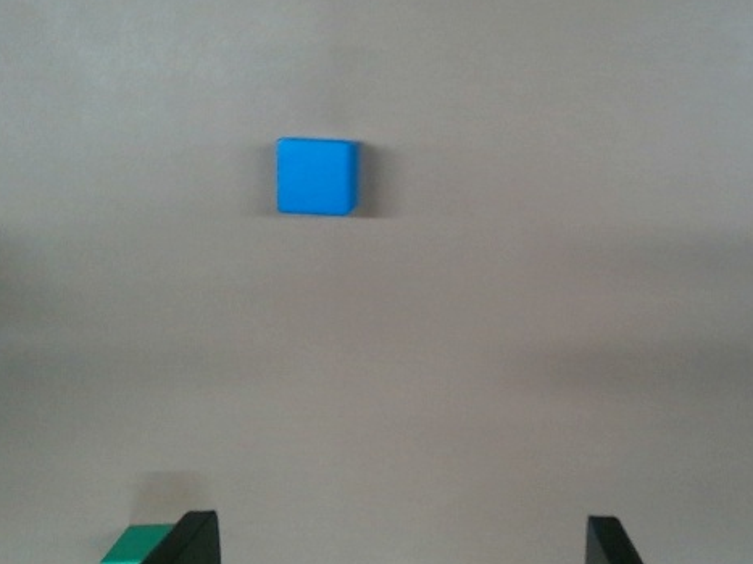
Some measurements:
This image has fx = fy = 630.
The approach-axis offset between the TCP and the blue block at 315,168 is 26.5 centimetres.
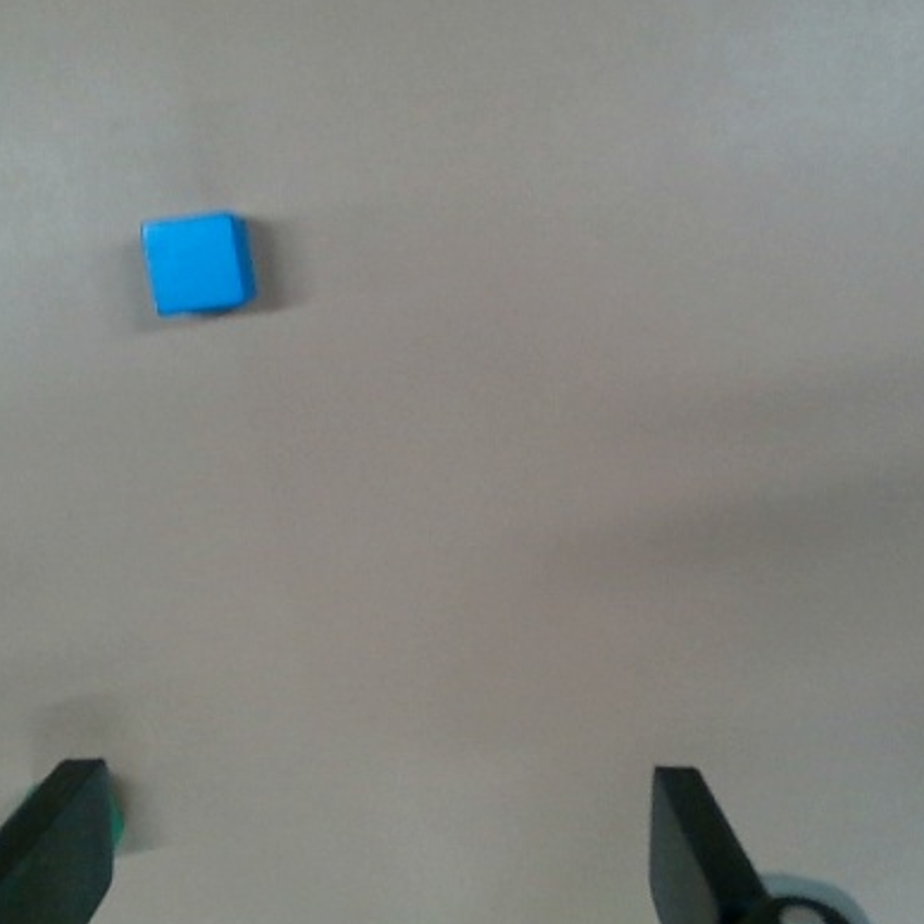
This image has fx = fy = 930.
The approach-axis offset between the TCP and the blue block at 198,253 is 35.0 centimetres.
